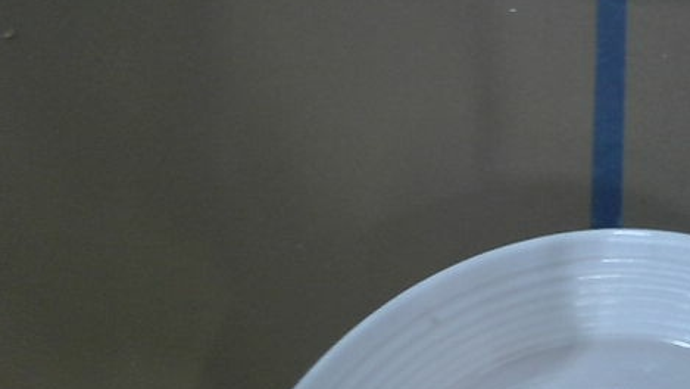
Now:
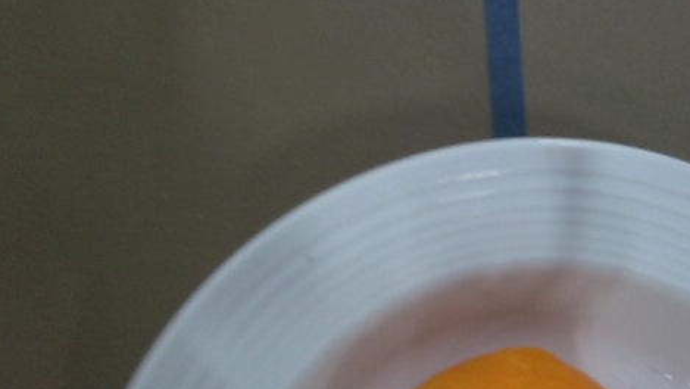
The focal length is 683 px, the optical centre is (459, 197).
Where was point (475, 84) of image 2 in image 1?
[582, 165]
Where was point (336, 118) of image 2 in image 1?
[459, 186]
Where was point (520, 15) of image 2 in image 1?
[626, 107]
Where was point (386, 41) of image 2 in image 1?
[507, 123]
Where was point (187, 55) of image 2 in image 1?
[337, 123]
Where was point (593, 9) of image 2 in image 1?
out of view
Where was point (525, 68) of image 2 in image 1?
[627, 154]
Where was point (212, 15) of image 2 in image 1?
[361, 90]
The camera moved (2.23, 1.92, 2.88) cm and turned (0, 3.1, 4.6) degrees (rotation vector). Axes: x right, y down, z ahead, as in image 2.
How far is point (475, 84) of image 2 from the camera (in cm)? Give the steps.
Same point in image 1: (582, 165)
Lens distortion: small
With the camera's turn undone = (582, 165) rotated by (0, -3.1, -4.6) degrees = (541, 157)
Shift in y = 157 - 84 = 73 px
Pixels from centre = 157 - 197 = -40 px
Depth = (focal length · move down - pixels from centre · move ahead) / shift = (683 · 1.92 - (-40) · 2.88) / 73 = (1311.36 - (-115.2)) / 73 = 1426.56 / 73 = 19.5 cm
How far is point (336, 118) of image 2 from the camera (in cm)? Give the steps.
Same point in image 1: (459, 186)
Lens distortion: small
With the camera's turn undone = (459, 186) rotated by (0, -3.1, -4.6) degrees = (421, 188)
Shift in x = 421 - 336 = 85 px
Pixels from centre = 421 - 459 = -38 px
Depth = (focal length · move right - pixels from centre · move ahead) / shift = (683 · 2.23 - (-38) · 2.88) / 85 = (1523.09 - (-109.44)) / 85 = 1632.53 / 85 = 19.2 cm
